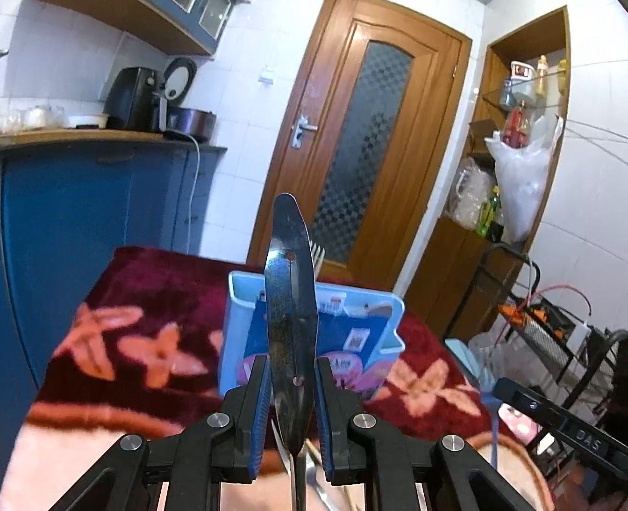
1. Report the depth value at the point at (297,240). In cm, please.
12.1 centimetres
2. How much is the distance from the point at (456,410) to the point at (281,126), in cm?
146.0 centimetres
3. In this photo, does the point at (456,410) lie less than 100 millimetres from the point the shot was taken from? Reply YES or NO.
NO
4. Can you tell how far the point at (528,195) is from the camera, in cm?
66.0 centimetres
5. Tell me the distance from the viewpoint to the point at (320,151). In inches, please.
56.6 inches
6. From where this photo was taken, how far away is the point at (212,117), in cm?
126.8 centimetres
